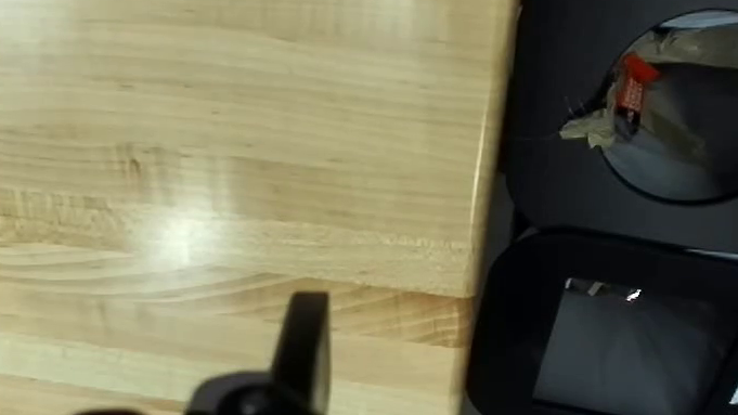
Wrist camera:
What is the depth value of the point at x=631, y=362? Use m. -> 1.011
Distance from camera to the landfill bin at x=507, y=332 minus distance to the table at x=88, y=62: what is it? Use m. -> 0.569
Quick one: the recycling bin at x=577, y=40 or the point at x=52, y=378, which is farther out from the camera? -> recycling bin at x=577, y=40
